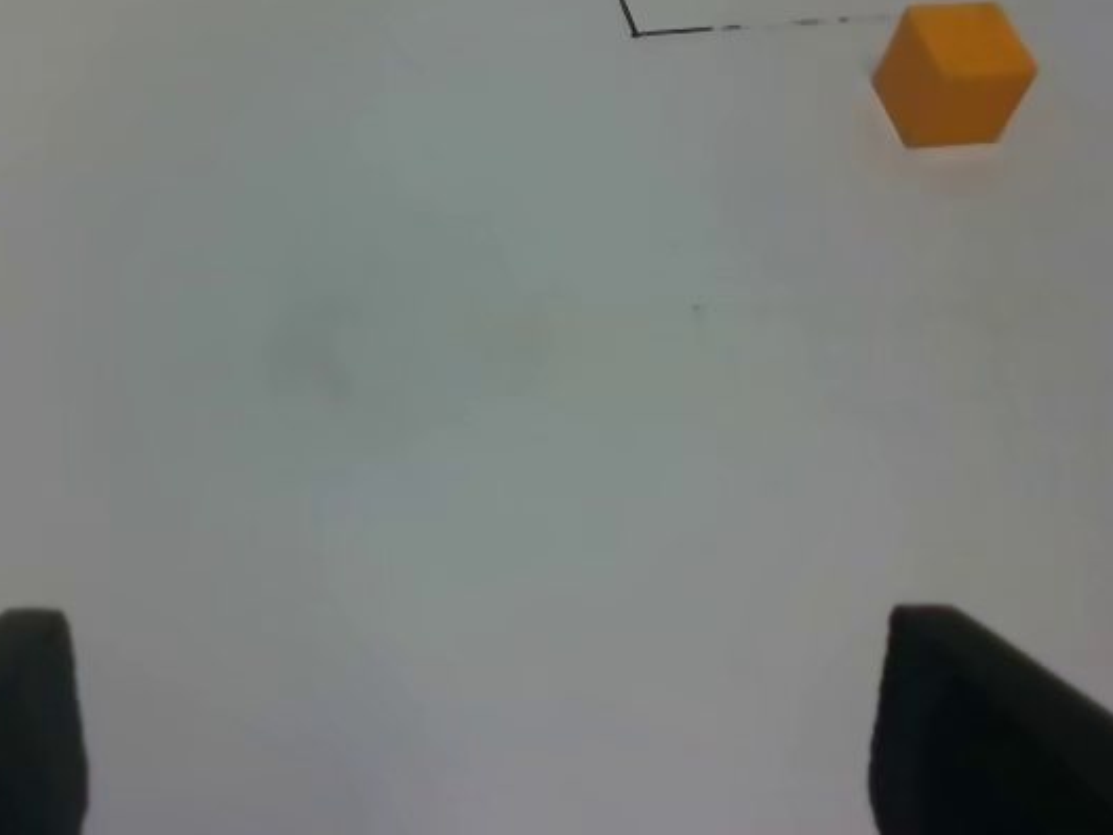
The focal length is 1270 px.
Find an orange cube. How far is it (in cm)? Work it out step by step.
Location: (955, 72)
Endpoints: (873, 78), (1035, 71)
Apparent size = √((1035 - 873)² + (78 - 71)²) = 162 px
Real size ≈ 6.2 cm
Distance from the camera = focal length · real size / apparent size = 1270 · 6.2 / 162 = 48.6 cm
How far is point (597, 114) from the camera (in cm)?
50.9
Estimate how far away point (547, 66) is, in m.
0.52
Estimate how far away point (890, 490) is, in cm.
41.2
